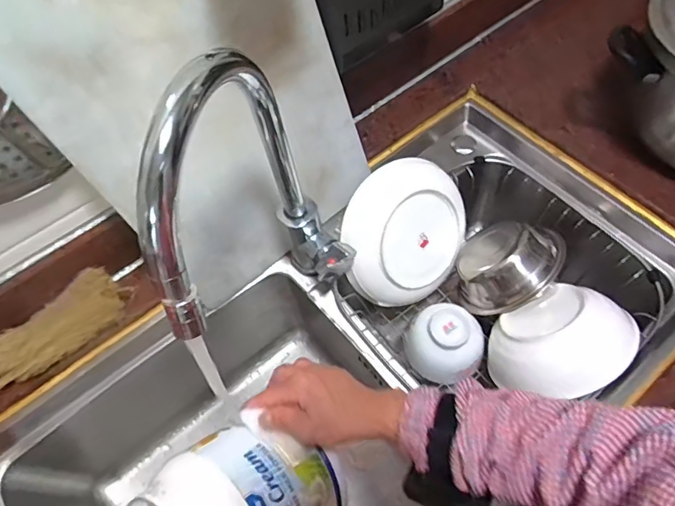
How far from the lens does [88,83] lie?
403 mm

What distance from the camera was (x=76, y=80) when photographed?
396 mm

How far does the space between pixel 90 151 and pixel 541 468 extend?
44.0 centimetres

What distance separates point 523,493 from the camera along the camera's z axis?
0.340 meters

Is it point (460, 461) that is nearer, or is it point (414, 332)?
point (460, 461)

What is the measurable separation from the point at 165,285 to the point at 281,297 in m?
0.399

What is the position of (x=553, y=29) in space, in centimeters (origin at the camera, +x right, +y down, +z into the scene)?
(36.1, -37.4, 78.4)

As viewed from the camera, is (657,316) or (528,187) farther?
(528,187)

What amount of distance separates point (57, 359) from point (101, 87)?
0.316 m

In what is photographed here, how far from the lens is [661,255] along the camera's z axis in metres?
0.580

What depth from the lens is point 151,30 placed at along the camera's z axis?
40.7 cm

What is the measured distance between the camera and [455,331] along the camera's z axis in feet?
2.023

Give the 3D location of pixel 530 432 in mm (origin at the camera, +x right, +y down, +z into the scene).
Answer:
(137, 127, 333)

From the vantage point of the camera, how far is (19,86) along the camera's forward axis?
1.234 feet

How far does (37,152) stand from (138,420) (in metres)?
0.487

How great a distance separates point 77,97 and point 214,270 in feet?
0.844

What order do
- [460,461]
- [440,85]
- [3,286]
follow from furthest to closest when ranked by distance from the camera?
[440,85] → [3,286] → [460,461]

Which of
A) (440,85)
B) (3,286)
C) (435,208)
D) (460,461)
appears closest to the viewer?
(460,461)

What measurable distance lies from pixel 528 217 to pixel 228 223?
1.389 ft

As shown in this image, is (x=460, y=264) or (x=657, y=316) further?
(x=460, y=264)

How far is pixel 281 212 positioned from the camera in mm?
541

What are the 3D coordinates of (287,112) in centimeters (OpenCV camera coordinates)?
(-5.6, -15.9, 54.5)

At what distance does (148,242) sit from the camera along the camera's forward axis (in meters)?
0.286
